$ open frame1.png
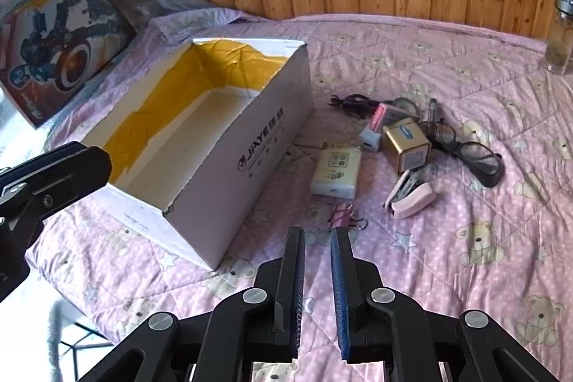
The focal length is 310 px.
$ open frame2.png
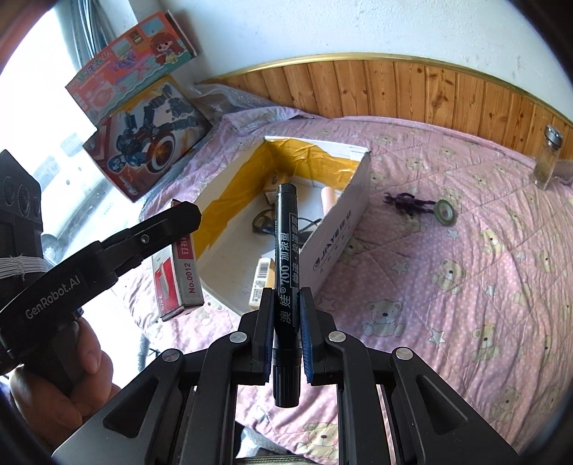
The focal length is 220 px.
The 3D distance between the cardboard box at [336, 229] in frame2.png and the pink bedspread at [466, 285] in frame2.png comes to 23 cm.
